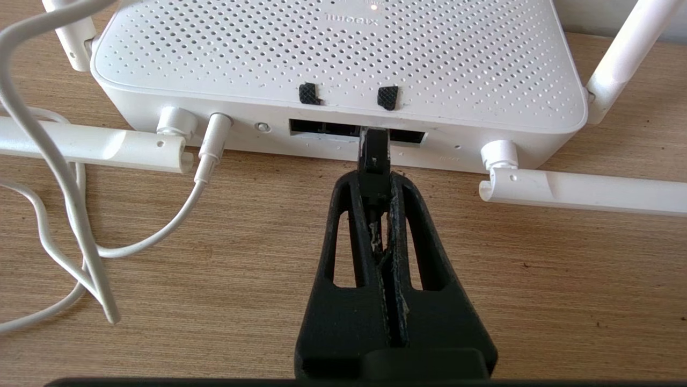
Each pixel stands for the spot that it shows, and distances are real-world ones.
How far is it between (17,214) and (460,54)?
8.07 inches

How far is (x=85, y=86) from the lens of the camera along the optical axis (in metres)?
0.181

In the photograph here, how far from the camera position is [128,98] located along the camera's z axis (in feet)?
0.455

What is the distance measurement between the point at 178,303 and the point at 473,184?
14.2 centimetres

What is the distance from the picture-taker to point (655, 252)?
0.531 feet

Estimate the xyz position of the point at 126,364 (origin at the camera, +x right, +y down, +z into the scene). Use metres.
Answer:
(-0.080, 0.060, 0.125)

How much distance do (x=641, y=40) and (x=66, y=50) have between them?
0.249 meters

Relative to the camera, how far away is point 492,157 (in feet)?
0.484

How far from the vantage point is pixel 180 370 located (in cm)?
12.6

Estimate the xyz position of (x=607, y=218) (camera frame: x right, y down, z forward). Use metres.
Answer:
(0.129, 0.010, 0.169)

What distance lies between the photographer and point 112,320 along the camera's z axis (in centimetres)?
12.8

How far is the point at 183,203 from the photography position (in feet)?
0.507

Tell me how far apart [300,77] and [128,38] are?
0.246 ft

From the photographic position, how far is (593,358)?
0.454 feet

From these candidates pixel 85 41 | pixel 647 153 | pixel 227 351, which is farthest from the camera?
pixel 647 153

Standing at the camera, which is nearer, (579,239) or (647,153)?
(579,239)

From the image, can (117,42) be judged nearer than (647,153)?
Yes
